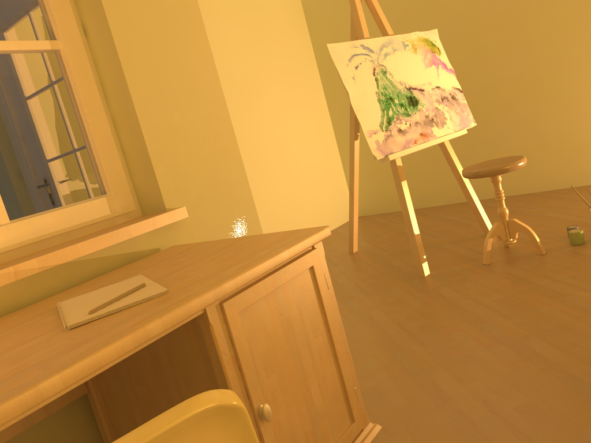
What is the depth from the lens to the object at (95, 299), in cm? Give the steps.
Opposite edges: (62, 322), (165, 287)
Physical size parallel to the image plane: about 25.4 cm
Size in pixels = sqrt((165 - 62)^2 + (322 - 287)^2) = 109 px
Focal length: about 510 px
Distance from the camera = focal length * physical size / size in pixels = 510 * 25.4 / 109 = 118.8 cm
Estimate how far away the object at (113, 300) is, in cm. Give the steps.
Opposite edges: (88, 313), (145, 283)
Physical size parallel to the image plane: about 14.3 cm
Size in pixels = sqrt((145 - 88)^2 + (313 - 283)^2) = 64 px
Distance from the camera = focal length * physical size / size in pixels = 510 * 14.3 / 64 = 114.0 cm
